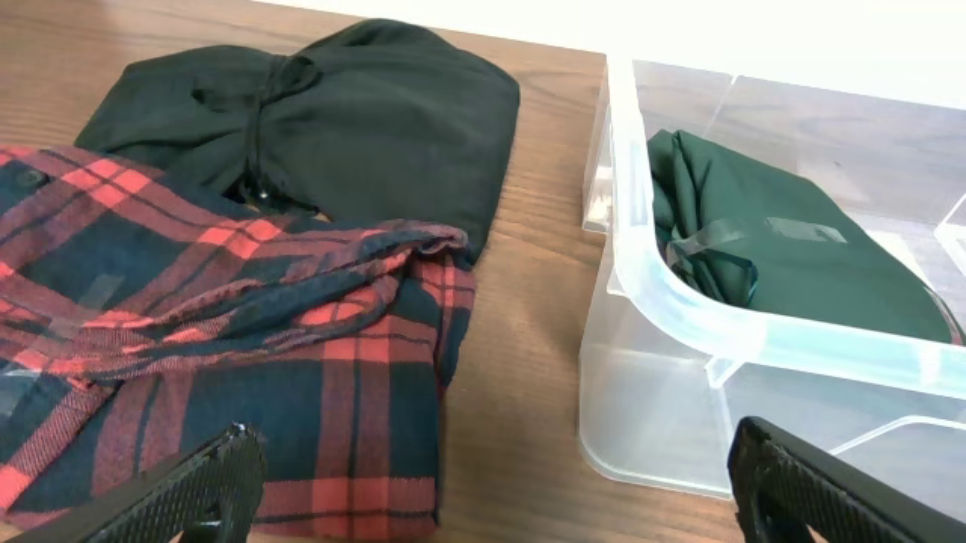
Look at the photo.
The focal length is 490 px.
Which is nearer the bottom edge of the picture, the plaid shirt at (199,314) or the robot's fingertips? the robot's fingertips
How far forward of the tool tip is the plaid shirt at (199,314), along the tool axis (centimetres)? 11.1
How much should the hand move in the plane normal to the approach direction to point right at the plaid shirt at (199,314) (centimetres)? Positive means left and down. 12.4, 3.7
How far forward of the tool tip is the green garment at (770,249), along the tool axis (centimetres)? 16.1
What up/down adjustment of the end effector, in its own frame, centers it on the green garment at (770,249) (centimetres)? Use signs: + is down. 2.8
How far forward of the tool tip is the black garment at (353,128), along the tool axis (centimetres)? 25.5
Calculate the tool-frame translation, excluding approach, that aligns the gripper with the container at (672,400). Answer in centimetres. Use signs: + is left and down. -6.6, 4.4
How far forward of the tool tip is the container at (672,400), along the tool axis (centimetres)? 6.4
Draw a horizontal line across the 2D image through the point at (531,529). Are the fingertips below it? no
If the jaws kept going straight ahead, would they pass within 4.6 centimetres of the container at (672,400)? no
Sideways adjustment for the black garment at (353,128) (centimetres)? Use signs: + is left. 8.6
